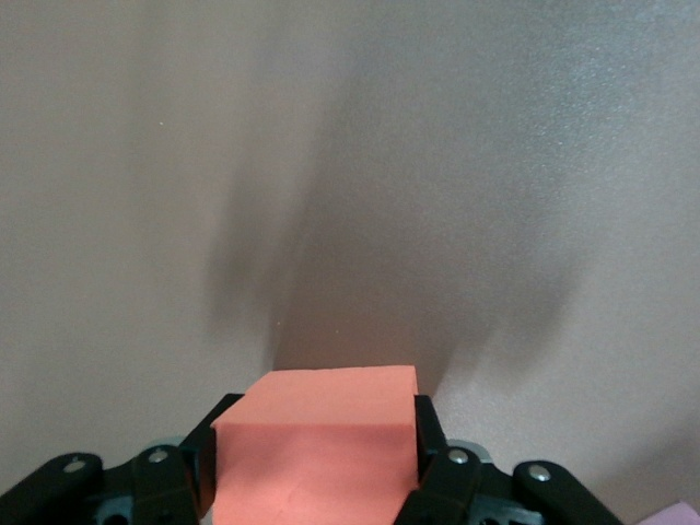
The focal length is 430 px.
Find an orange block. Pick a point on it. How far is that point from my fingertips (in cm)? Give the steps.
Where the fingertips would meet: pixel (326, 427), depth ≈ 16.4 cm
Orange block: pixel (317, 443), depth ≈ 11.8 cm
Forward = object depth − fingertip depth = 11.8 − 16.4 = -4.6 cm
Right of the fingertips ≈ 0.0 cm
Down from the fingertips ≈ -1.3 cm
Distance = √(forward² + right² + down²) = √((-4.6)² + 0.0² + (-1.3)²) = 4.8 cm
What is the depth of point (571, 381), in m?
0.158
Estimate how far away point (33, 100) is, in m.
0.196
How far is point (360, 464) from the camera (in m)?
0.115
